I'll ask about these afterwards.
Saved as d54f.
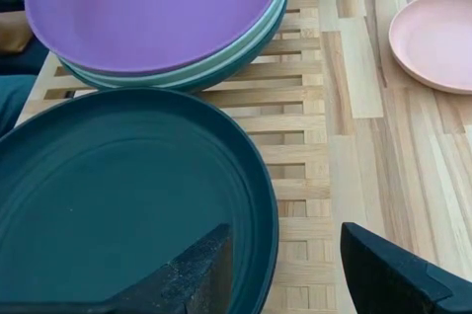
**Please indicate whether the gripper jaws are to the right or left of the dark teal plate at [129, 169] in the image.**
right

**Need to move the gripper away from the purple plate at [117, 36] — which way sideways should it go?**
right

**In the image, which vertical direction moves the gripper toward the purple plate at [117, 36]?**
up

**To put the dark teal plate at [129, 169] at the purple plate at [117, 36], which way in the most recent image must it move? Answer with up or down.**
up

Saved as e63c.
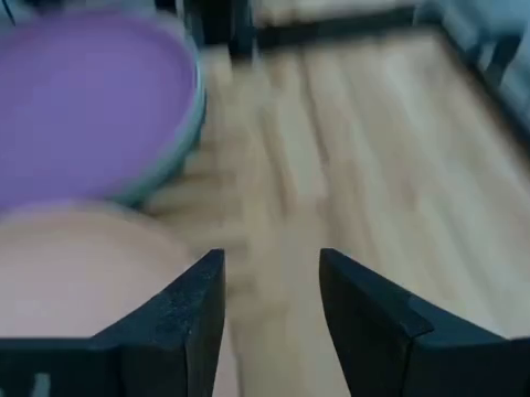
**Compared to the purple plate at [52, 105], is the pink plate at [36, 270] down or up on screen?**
down

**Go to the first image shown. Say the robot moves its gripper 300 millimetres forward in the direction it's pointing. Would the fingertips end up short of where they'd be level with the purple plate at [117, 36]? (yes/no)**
no

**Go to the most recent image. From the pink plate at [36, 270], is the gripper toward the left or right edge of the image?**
right

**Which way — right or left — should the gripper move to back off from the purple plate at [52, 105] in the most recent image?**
right

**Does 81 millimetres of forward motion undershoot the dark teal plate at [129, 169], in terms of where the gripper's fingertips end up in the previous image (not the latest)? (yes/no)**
yes

